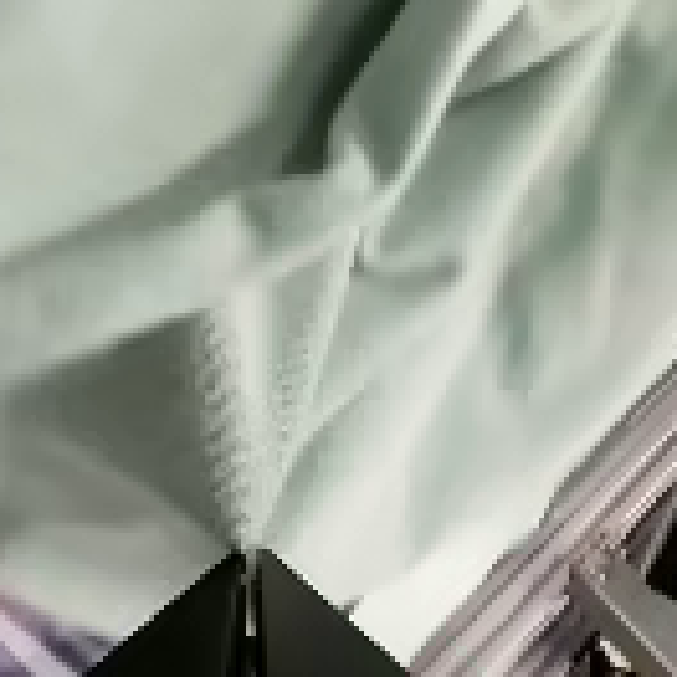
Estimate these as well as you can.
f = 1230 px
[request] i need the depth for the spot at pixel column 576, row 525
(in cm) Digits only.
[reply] 55.1
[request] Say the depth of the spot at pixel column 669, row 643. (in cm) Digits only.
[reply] 52.1
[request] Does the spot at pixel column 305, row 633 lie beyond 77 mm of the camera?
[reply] Yes
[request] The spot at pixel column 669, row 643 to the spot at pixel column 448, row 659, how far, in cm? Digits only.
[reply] 10.1
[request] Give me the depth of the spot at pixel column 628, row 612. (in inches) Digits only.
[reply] 20.8
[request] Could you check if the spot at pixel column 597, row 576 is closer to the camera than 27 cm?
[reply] No
